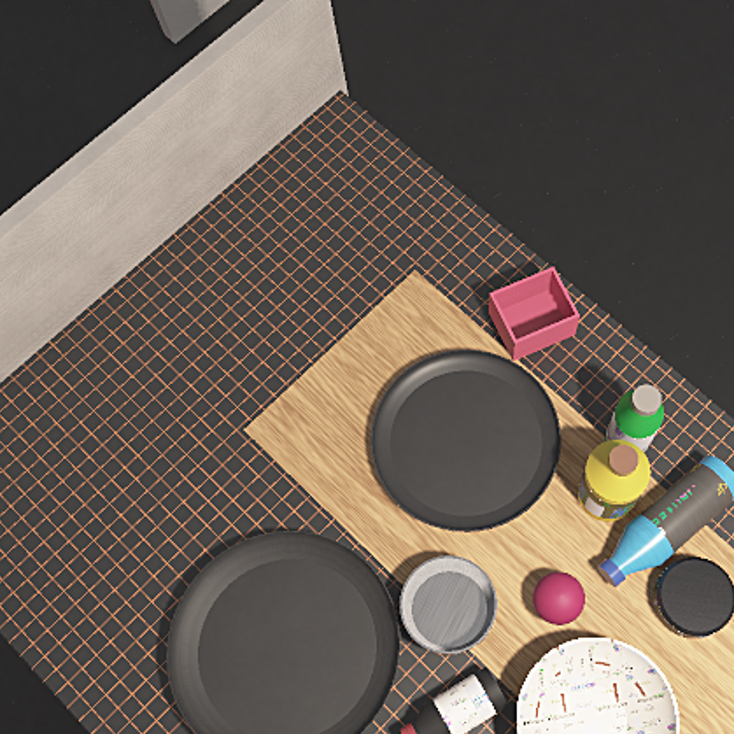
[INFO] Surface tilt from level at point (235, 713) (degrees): 1
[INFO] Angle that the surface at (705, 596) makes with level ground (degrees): 0
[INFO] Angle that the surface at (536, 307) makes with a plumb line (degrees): 89
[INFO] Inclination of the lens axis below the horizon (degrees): 68
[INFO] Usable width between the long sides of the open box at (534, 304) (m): 0.062
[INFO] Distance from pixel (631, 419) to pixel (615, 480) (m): 0.070
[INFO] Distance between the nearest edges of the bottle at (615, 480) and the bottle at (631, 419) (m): 0.010
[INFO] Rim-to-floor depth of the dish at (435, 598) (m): 0.040
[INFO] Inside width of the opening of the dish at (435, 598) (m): 0.099
